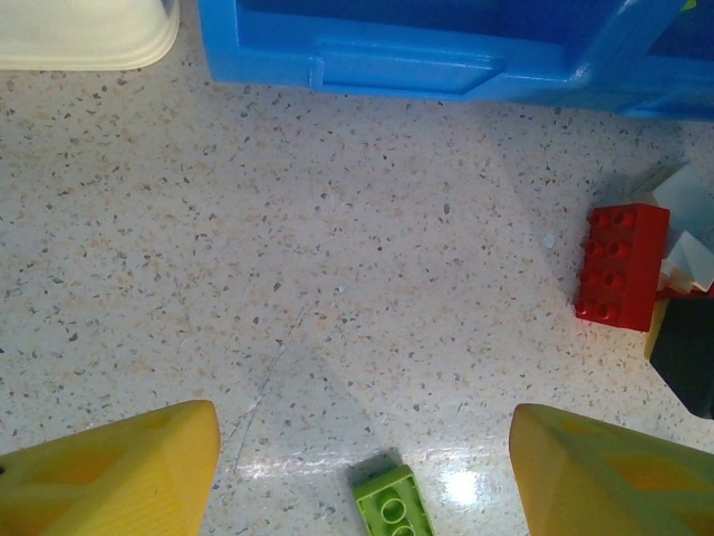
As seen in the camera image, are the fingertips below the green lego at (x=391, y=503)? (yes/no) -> No.
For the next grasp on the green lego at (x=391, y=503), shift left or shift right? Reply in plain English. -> To reach the green lego at (x=391, y=503), the hand has to go right.
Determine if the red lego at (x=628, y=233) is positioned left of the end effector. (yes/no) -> no
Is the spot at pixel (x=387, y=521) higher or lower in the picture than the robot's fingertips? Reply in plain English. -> The spot at pixel (x=387, y=521) is lower in the picture.
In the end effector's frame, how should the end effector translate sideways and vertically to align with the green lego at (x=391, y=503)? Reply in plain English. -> The alignment correction needed for the green lego at (x=391, y=503) in gripper coordinates is 1.5 cm right and 13.2 cm down.
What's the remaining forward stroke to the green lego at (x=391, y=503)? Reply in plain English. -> Along the gripper's pointing direction, the green lego at (x=391, y=503) lies ahead of the fingertips by 7.3 cm.
